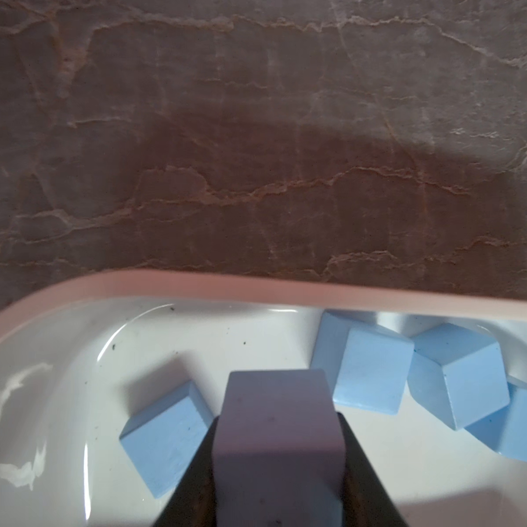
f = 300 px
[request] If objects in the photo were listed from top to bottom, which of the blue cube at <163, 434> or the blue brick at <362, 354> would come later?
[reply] The blue cube.
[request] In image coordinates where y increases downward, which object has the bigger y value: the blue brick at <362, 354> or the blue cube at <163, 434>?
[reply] The blue cube.
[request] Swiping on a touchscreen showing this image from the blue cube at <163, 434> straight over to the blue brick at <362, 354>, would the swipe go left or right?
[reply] Right.
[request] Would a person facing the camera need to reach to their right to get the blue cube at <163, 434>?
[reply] Yes.
